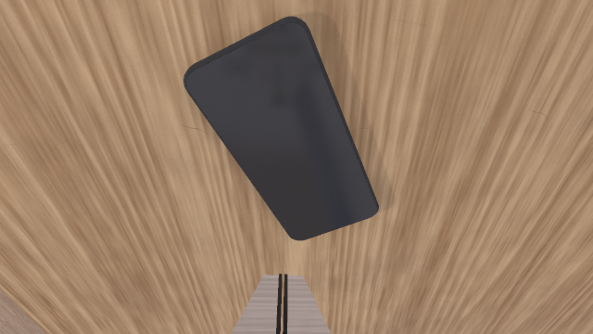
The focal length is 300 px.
Q: i need the depth for the phone at x=285, y=128
[A] 17.8 centimetres [B] 8.6 centimetres [C] 36.8 centimetres
A: [A] 17.8 centimetres
Q: the depth at point x=417, y=192?
[A] 68.2 centimetres [B] 32.6 centimetres [C] 47.2 centimetres [D] 22.5 centimetres
A: [D] 22.5 centimetres
Q: Estimate how far from the lens point x=77, y=263 is.
[A] 25.1 centimetres [B] 17.7 centimetres [C] 8.8 centimetres [D] 12.5 centimetres
A: [A] 25.1 centimetres
Q: Now find how far point x=545, y=100 is from the phone at x=285, y=128.
[A] 16.3 centimetres [B] 44.8 centimetres [C] 27.0 centimetres
A: [A] 16.3 centimetres
Q: So which is further, point x=155, y=41 or point x=13, y=204?
[A] point x=155, y=41 [B] point x=13, y=204
A: [B] point x=13, y=204
Q: I want to know how far point x=541, y=187 is from the camera.
[A] 5.7 centimetres [B] 11.4 centimetres [C] 46.1 centimetres [D] 22.9 centimetres
A: [D] 22.9 centimetres
